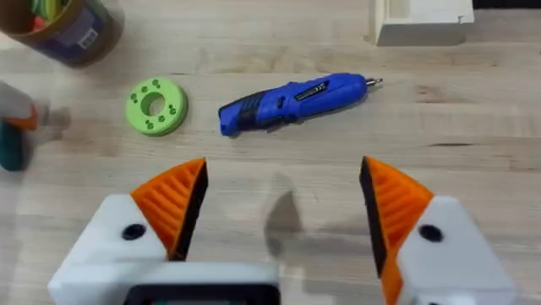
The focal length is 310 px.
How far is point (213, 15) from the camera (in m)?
0.502
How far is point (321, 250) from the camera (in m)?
0.393
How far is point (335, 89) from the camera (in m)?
0.401
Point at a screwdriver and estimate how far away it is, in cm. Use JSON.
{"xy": [291, 101], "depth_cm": 40.3}
